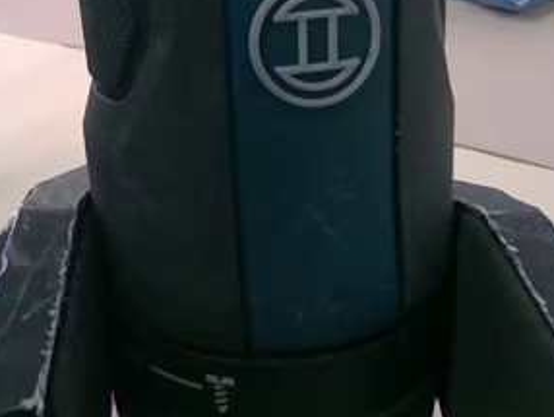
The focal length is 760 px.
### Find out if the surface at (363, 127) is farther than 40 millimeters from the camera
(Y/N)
Y

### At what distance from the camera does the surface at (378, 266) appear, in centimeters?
7.4 centimeters

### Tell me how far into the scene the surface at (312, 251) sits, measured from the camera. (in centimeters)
7.1 centimeters

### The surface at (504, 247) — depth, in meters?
0.075 meters

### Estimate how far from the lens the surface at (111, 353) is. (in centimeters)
8.5 centimeters

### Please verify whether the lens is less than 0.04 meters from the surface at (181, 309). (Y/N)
N

